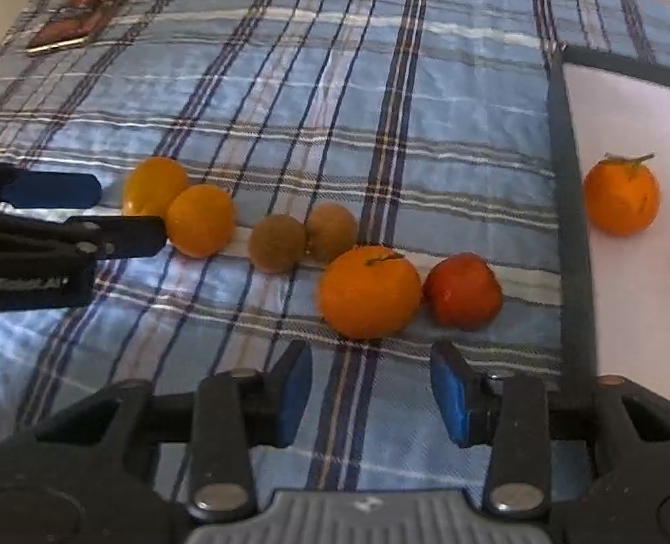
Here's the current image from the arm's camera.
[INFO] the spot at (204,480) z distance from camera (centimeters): 6
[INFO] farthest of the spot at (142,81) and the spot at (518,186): spot at (142,81)
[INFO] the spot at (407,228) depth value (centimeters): 23
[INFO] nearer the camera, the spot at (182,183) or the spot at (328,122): spot at (182,183)
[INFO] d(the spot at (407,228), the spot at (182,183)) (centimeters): 11
